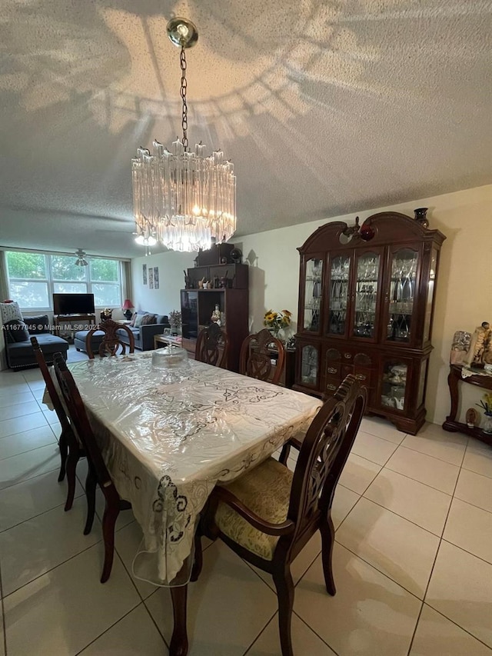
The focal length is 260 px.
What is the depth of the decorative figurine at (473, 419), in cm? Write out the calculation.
Edges: (472, 407), (472, 428)
Real size: about 19.0 cm
Size in pixels = 428 - 407 = 21 px
Distance = focal length * real size / size in pixels = 260 * 19.0 / 21 = 235.2 cm
